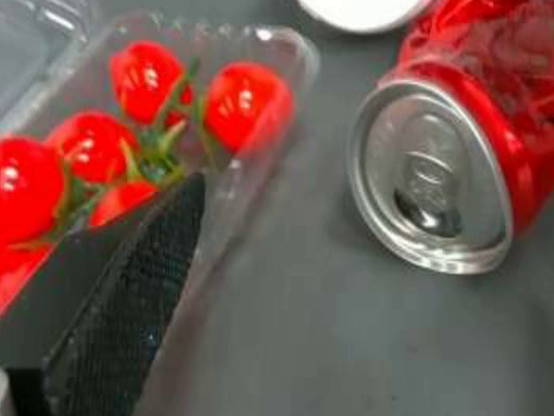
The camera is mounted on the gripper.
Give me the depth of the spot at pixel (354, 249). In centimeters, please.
It's about 17.9 cm away.
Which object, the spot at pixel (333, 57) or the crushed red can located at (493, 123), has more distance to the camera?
The spot at pixel (333, 57) lies farther out.
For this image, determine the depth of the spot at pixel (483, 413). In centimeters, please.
It's roughly 13.7 cm from the lens.
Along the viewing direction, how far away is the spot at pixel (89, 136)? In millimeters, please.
I'd estimate 199 mm.
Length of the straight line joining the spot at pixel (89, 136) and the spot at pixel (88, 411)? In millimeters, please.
Roughly 124 mm.
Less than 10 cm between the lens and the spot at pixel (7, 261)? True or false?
false
